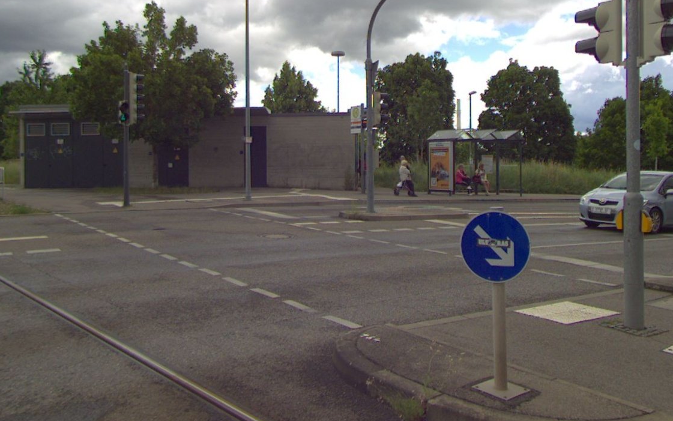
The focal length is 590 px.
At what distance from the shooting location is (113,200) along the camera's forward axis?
759 inches

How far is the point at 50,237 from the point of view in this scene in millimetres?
11352

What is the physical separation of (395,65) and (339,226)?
31.0m

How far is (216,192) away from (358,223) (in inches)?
384

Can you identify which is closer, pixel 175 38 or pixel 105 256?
pixel 105 256

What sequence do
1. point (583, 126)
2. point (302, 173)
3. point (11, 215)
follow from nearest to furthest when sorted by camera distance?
point (11, 215), point (302, 173), point (583, 126)

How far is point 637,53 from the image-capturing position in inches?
211

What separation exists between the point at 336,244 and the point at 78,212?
8466 millimetres

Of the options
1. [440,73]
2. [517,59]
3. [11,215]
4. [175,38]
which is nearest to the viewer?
[11,215]

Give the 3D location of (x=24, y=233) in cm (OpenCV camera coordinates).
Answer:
(-646, 47, 1203)

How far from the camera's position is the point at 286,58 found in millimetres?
44902

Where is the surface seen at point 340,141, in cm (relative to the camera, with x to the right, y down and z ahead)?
(19, -306, 2710)

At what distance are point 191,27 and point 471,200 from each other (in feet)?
42.7

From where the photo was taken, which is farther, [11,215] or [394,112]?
[394,112]

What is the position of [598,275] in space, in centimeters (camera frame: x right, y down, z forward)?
(366, 87, 860)

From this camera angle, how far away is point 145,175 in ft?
91.0

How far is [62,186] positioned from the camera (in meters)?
27.9

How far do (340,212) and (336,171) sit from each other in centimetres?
1166

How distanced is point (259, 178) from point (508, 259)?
79.9 feet

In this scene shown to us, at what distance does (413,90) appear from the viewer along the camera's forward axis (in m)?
42.4

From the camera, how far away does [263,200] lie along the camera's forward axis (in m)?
18.5

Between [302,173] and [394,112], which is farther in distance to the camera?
[394,112]

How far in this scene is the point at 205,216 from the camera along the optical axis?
50.0 ft
